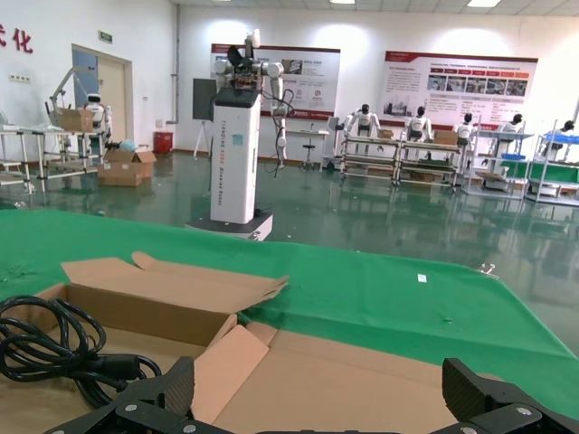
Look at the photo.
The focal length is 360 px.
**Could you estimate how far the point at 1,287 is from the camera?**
54.6 centimetres

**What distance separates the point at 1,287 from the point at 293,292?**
46.1 centimetres

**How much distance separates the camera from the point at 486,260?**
310.7 centimetres

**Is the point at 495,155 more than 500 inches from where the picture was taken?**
Nope

